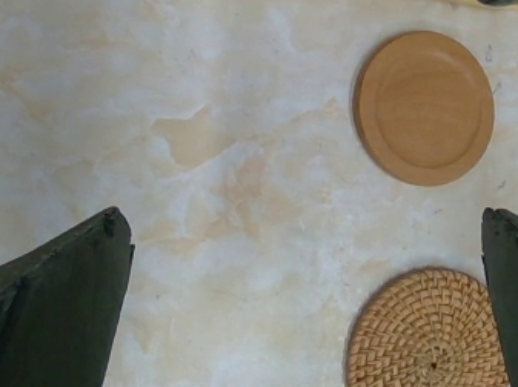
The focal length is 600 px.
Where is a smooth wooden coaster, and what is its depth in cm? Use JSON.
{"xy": [423, 105], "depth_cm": 34.8}
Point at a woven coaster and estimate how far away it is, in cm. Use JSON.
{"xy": [426, 373], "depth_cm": 34.3}
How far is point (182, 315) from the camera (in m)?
0.305
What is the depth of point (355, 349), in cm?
33.0
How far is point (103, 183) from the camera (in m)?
0.295
